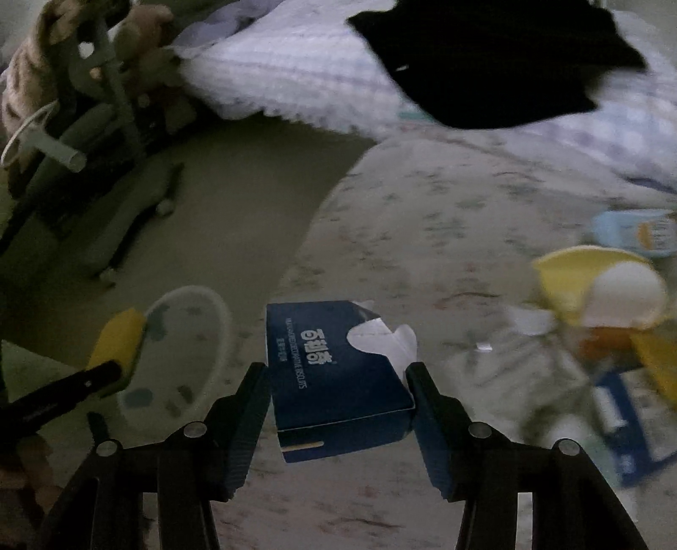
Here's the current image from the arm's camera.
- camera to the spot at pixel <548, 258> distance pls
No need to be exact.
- From the viewpoint of this photo, the spot at pixel <548, 258> is 19 centimeters away.
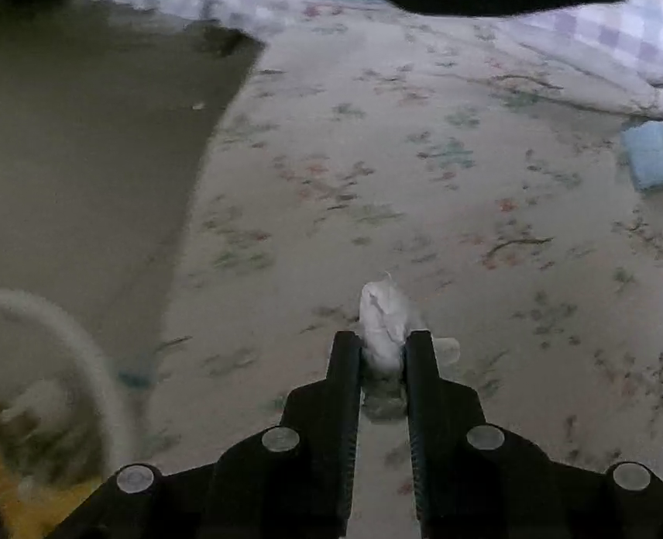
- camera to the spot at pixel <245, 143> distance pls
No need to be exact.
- From the viewpoint of this photo, the spot at pixel <245, 143> is 28 centimeters away.
